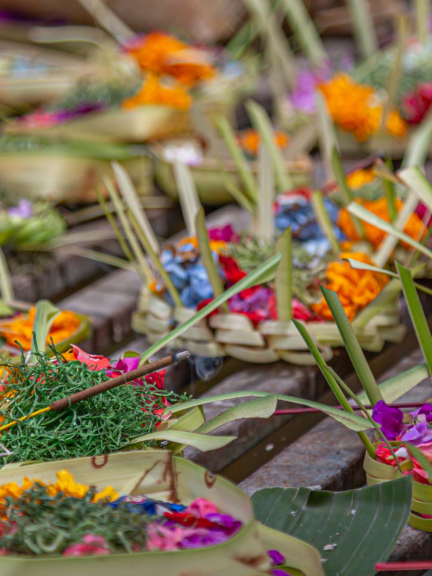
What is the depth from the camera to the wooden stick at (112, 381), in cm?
117.0
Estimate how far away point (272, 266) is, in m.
1.339
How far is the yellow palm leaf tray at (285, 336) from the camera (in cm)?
133.5
